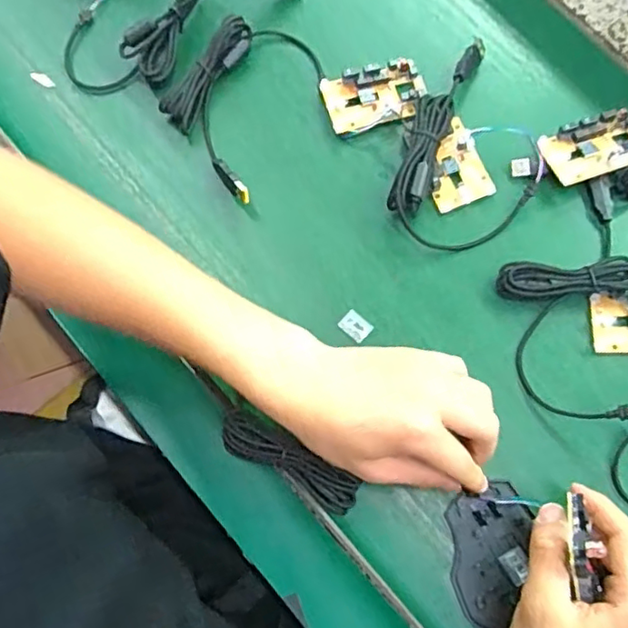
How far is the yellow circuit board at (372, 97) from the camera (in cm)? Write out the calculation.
Edges: (324, 110), (424, 84)
Actual span ≈ 7.9 cm
Span in pixels = √((424 - 324)² + (110 - 84)²) = 103 px
Focal length ≈ 600 px
Depth = focal length × actual span / span in pixels = 600 × 7.9 / 103 = 46.0 cm
